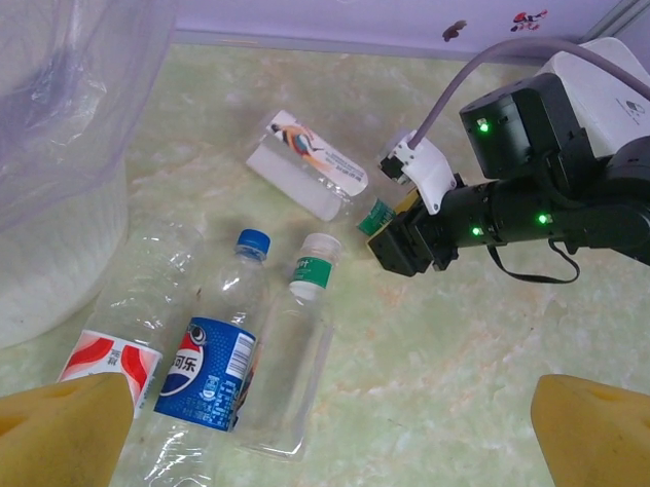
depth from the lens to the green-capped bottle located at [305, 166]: 418 millimetres
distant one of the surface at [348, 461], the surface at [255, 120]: the surface at [255, 120]
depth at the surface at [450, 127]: 592 millimetres
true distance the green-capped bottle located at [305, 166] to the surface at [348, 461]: 288 millimetres
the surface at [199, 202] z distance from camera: 419 millimetres
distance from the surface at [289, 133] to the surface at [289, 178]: 47 millimetres
